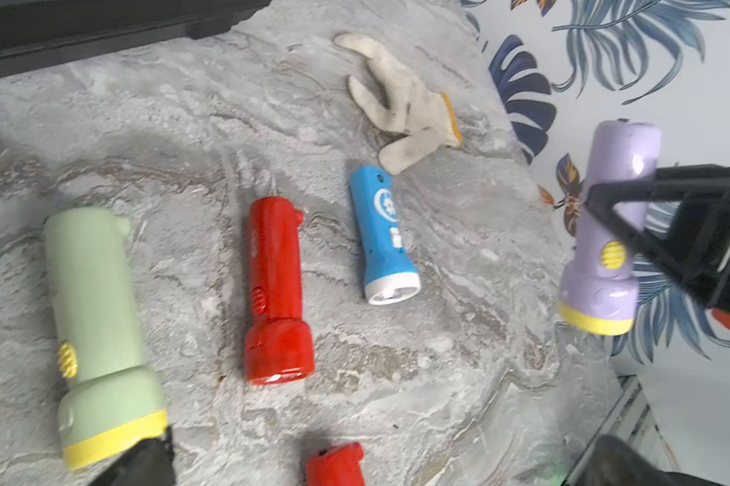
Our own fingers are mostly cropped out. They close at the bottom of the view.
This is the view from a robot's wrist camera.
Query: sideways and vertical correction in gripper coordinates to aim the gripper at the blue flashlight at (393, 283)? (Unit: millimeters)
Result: Shift 9 millimeters to the right and 122 millimeters down.
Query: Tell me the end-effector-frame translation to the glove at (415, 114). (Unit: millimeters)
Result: The hand-frame displacement from the fingertips to the glove at (415, 114) is 38 millimeters to the right, 42 millimeters down and 434 millimeters forward.
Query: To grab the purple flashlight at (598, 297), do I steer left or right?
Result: Right, judging by the image.
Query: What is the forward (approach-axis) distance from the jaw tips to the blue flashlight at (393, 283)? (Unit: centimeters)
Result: Still 23.7 centimeters.
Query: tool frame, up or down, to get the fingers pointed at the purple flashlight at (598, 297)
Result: It's down in the gripper's frame.
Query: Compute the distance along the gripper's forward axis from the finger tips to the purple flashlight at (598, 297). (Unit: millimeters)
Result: The purple flashlight at (598, 297): 163 millimeters.
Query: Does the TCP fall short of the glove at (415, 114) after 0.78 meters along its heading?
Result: Nope
